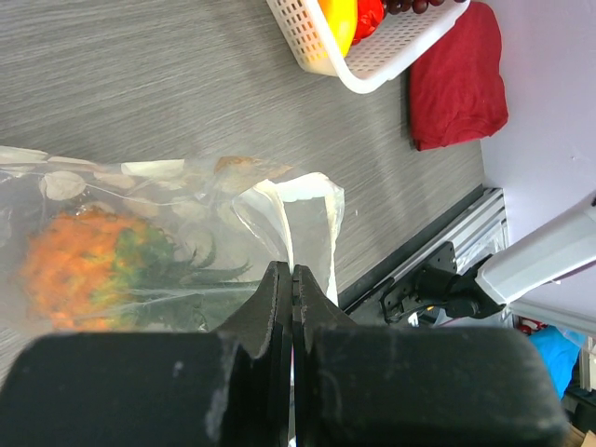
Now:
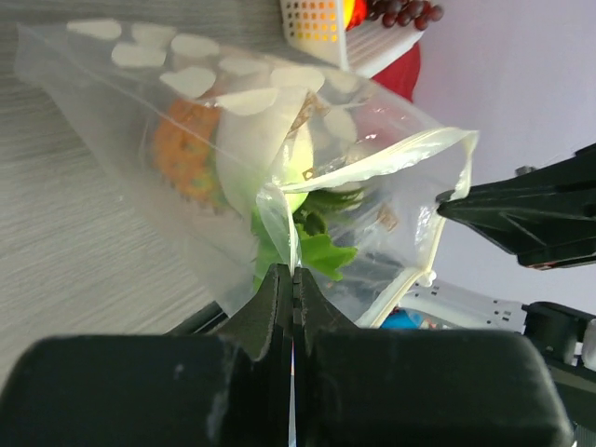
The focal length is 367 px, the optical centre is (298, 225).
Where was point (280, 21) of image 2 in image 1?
[290, 50]
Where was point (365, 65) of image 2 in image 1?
[384, 67]
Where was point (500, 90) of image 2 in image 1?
out of view
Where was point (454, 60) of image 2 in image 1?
[547, 11]
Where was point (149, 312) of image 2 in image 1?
hidden
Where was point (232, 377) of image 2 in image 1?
on the gripper
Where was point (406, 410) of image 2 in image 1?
on the gripper
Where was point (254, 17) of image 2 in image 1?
[258, 58]
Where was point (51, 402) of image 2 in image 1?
on the gripper
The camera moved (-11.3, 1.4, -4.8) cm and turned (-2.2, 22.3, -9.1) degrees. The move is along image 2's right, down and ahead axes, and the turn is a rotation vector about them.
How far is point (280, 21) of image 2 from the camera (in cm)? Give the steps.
In image 1: (290, 50)
Lens distortion: small
Corrected for the turn = (290, 50) rotated by (2.2, -22.3, 9.1) degrees = (170, 7)
Disparity in x = 170 - 280 = -110 px
Pixels from centre = 170 - 298 = -128 px
Depth = (focal length * move right - pixels from centre * move ahead) / disparity = (367 * (-11.3) - (-128) * (-4.8)) / (-110) = (-4147.1 - 614.4) / (-110) = -4761.5 / (-110) = 43.3 cm
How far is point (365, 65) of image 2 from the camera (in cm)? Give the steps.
In image 1: (384, 67)
Lens distortion: small
Corrected for the turn = (384, 67) rotated by (2.2, -22.3, 9.1) degrees = (265, 59)
Disparity in x = 265 - 365 = -100 px
Pixels from centre = 265 - 298 = -33 px
Depth = (focal length * move right - pixels from centre * move ahead) / disparity = (367 * (-11.3) - (-33) * (-4.8)) / (-100) = (-4147.1 - 158.4) / (-100) = -4305.5 / (-100) = 43.1 cm
